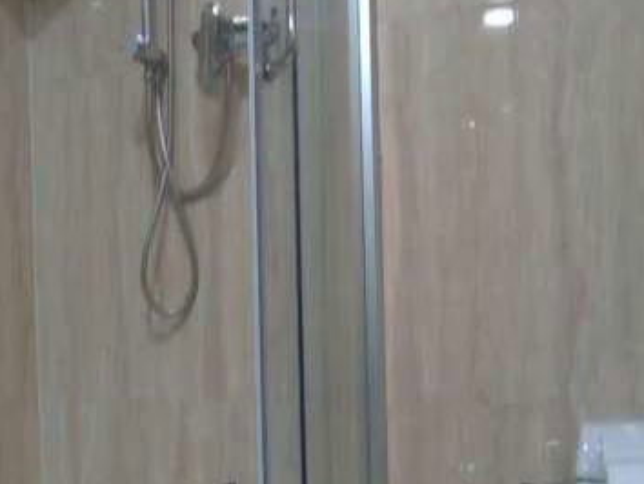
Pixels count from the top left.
Is the spot at (632, 450) less than 2 m away from where the picture was taken?
Yep.
Range to the spot at (483, 341)? Use m. Just the number.
1.16
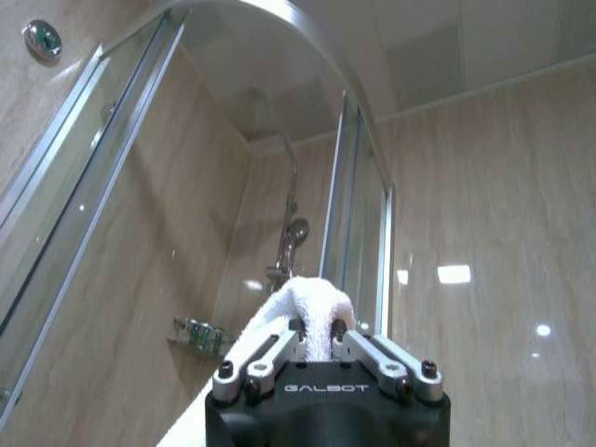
Is the spot at (142, 402) less than 0.8 m away from where the picture was taken?
Nope.
Range to the spot at (175, 201)? Use m. Just the number.
1.36
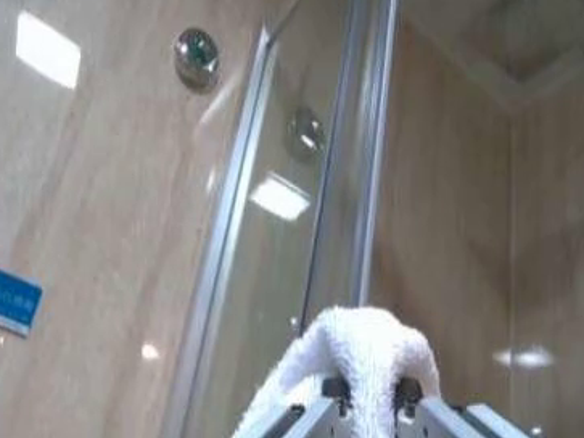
Is the spot at (266, 361) less than 0.4 m away from where the picture was taken?
Nope.
Range to the spot at (530, 309)? Use m. Just the number.
1.36
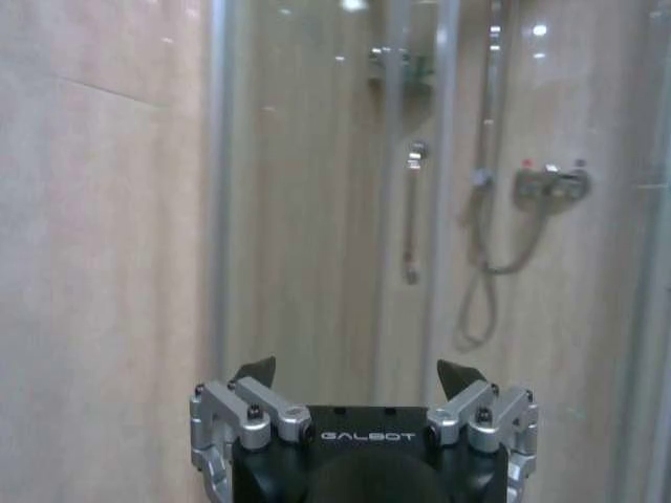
Is the spot at (410, 224) less than 0.68 m away from where the picture was taken?
Nope.
Range to the spot at (364, 137)? Use m. Just the number.
1.14
